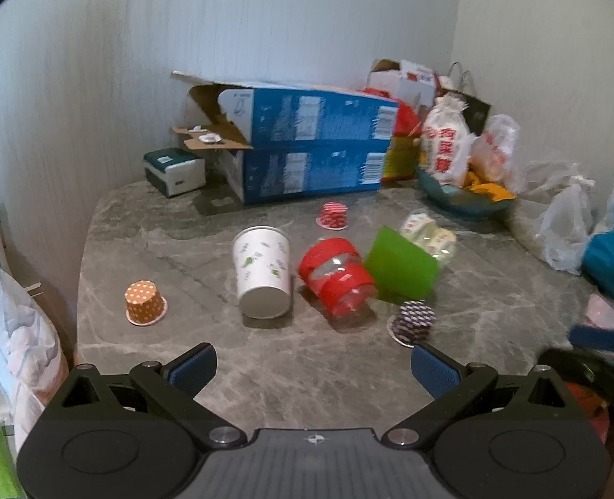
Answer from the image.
Operator: How far back from the lens is point (x=468, y=331)?
Robot: 0.313 metres
Operator: Would you say point (x=427, y=248) lies more than 0.3 metres from where the camera is? (Y/N)
Robot: Y
Operator: I want to know how far point (x=169, y=247) is from the camera.
Robot: 0.396 metres
Operator: Give me the depth of point (x=544, y=210).
Robot: 0.506 metres
Operator: Under 0.1 metres from the camera, point (x=364, y=374)? (Y/N)
Robot: N
Operator: Distance of point (x=309, y=21) from the lens?
Robot: 0.603 metres
Operator: What depth does the camera see point (x=408, y=80) at?
Robot: 0.701 metres
